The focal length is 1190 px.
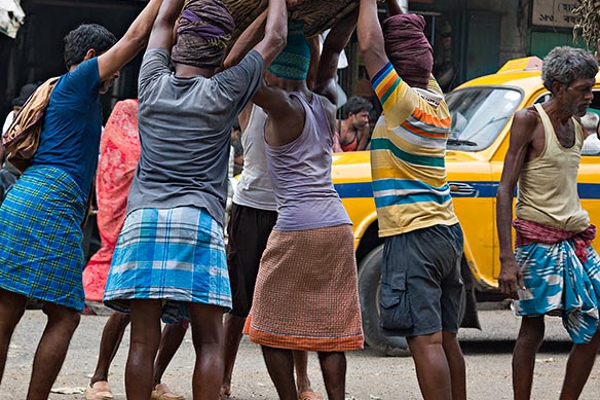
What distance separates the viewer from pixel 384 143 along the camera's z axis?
4.91 meters

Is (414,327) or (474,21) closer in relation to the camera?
(414,327)

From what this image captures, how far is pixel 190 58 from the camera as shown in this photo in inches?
178

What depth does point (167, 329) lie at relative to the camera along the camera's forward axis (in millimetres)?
5938

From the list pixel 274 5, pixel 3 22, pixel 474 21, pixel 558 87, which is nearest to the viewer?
pixel 274 5

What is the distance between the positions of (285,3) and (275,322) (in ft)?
4.62

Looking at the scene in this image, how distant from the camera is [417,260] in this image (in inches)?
190

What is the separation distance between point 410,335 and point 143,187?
48.3 inches

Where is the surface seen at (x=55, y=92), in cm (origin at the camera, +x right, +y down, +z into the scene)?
(-101, -45, 493)

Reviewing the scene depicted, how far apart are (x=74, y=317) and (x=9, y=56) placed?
9.85 meters

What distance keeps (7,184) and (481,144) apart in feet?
11.4

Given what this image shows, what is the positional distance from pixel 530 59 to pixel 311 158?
438 centimetres

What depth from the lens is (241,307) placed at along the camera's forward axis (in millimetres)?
5761

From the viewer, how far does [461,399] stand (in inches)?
196

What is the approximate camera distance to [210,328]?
4.58 m

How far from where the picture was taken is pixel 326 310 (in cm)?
508

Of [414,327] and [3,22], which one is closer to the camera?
[414,327]

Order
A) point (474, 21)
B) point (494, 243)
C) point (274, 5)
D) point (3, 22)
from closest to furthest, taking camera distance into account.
point (274, 5), point (494, 243), point (3, 22), point (474, 21)

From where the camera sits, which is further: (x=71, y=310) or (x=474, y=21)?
(x=474, y=21)

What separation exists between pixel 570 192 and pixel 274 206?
1.41 metres

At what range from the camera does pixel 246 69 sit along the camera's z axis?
4496 mm

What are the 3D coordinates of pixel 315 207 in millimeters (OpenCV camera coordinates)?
(68, 30, 5088)

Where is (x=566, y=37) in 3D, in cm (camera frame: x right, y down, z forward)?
(359, -218, 1585)
